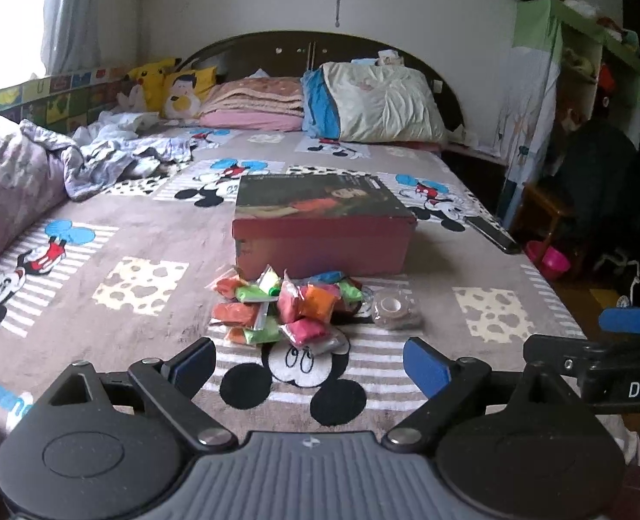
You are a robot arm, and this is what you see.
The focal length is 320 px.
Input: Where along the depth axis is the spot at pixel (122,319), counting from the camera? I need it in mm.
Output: Estimated at 401 millimetres.
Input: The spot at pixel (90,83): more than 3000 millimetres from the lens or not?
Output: nope
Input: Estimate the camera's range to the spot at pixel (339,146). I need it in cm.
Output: That's 128.0 centimetres.
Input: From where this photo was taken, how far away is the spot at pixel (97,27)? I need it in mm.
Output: Looks like 1142 millimetres.
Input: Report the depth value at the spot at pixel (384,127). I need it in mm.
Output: The spot at pixel (384,127) sits about 1357 millimetres away.
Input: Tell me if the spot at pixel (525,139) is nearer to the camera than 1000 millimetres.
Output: nope
